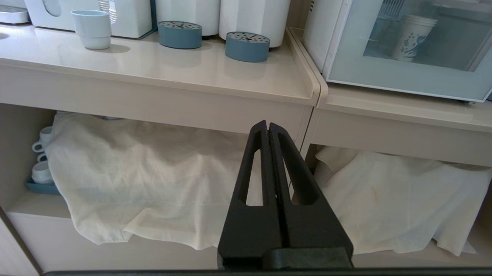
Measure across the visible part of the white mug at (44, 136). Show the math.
Physical size ≈ 10.1 cm
Opposite edges: (35, 152), (50, 126)
Size in the image = √((50 − 35)² + (152 − 126)²) = 30 px
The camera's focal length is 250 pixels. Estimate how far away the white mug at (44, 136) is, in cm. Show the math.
Distance from the camera = focal length × physical size ÷ size in the image = 250 × 10.1 ÷ 30 = 84.2 cm
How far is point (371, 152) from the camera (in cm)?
70.1
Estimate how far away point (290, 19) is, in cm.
104.7
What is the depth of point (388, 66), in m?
0.545
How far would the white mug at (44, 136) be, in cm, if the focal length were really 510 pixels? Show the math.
Distance from the camera = focal length × physical size ÷ size in the image = 510 × 10.1 ÷ 30 = 171.7 cm
